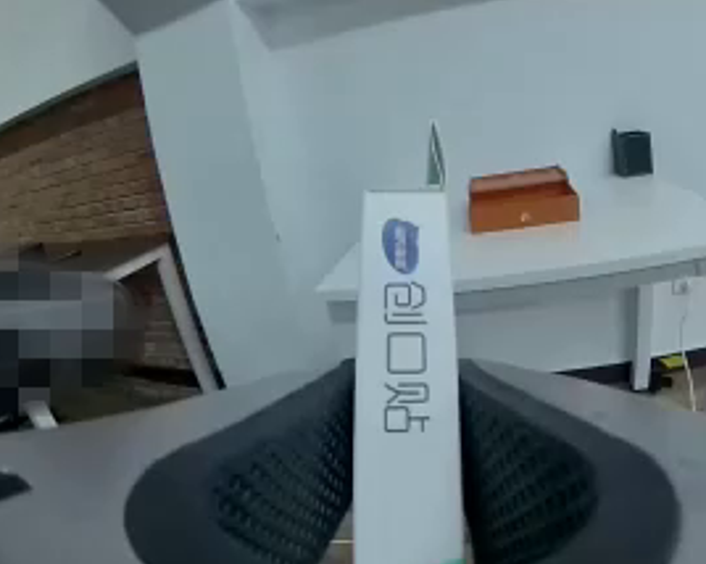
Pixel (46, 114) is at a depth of 1492mm.
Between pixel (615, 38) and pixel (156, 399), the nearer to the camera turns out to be pixel (615, 38).
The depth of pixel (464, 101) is 1057mm.
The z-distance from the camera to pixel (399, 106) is 1117mm.
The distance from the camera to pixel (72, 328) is 193mm.
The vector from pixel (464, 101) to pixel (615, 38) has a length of 502mm.
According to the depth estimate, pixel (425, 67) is 1042mm from the camera.
